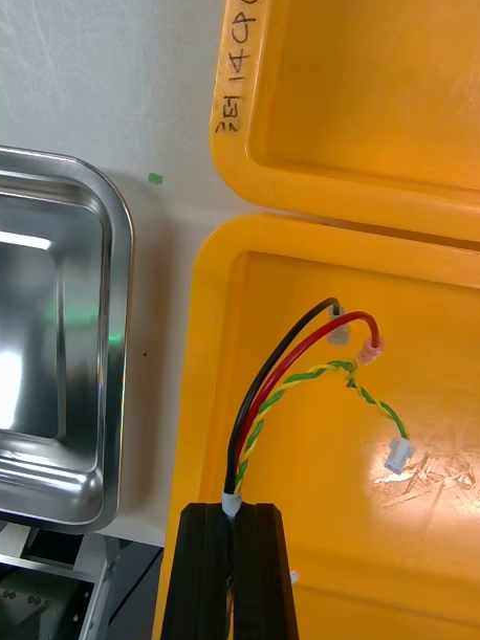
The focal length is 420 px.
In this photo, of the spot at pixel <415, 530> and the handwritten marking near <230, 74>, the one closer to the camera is the handwritten marking near <230, 74>.
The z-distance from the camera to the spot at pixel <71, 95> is 222 mm.
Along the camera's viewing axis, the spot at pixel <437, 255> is 169 mm out.
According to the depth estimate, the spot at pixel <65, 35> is 212 mm from the camera.
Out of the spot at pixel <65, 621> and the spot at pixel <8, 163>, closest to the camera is the spot at pixel <8, 163>.
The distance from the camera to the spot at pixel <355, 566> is 316 mm.
